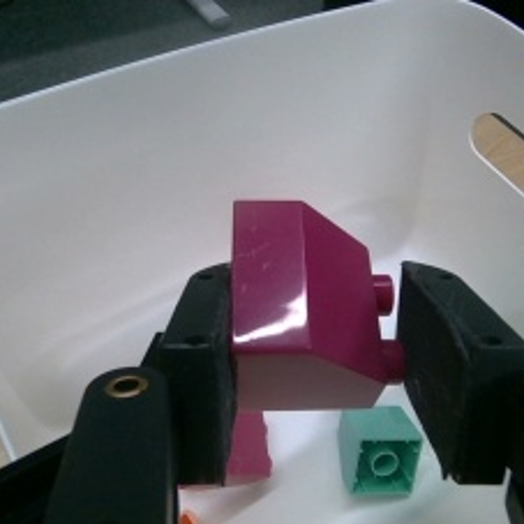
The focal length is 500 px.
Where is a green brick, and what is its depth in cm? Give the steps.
Pixel: (379, 439)
Edges: (380, 407), (380, 495)
Size in pixels = 495 - 407 = 88 px
Physical size: about 4.1 cm
Distance = focal length * physical size / size in pixels = 500 * 4.1 / 88 = 23.3 cm
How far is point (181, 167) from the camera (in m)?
0.224
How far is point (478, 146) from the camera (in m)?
0.403
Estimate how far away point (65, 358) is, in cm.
25.3
